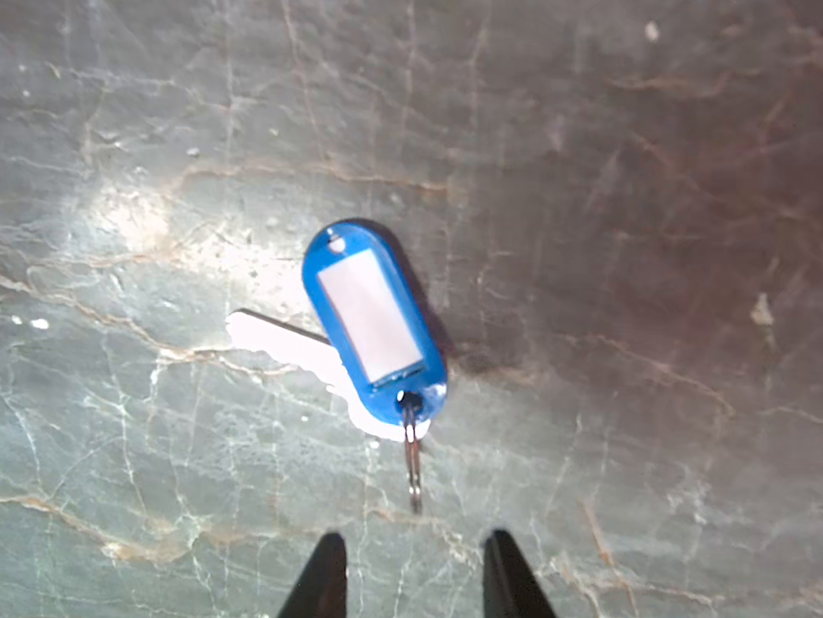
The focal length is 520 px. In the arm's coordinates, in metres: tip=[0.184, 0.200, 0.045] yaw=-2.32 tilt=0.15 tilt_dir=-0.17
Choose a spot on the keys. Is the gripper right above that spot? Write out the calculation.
Keys: at (374, 317)
Where the gripper would land: (423, 440)
Error right in the image ≈ -0.012 m
Error up in the image ≈ 0.031 m
Image right, in the arm's axes = (cos(yaw), sin(yaw)) = (cos(-2.32), sin(-2.32)) = (-0.681, -0.732)
Image up, in the arm's axes = (-sin(yaw), cos(yaw)) = (0.732, -0.681)
Move = error right * image right + error up * image up = -0.012 * (-0.681, -0.732) + 0.031 * (0.732, -0.681) = (0.031, -0.012) m
New position = tip + move = (0.184, 0.200) + (0.031, -0.012) = (0.215, 0.188) m
Length of the move = sqrt(0.031^2 + (-0.012)^2) = 0.033 m
Lined up (within 0.02 m)? 0.033 >= 0.02, so no
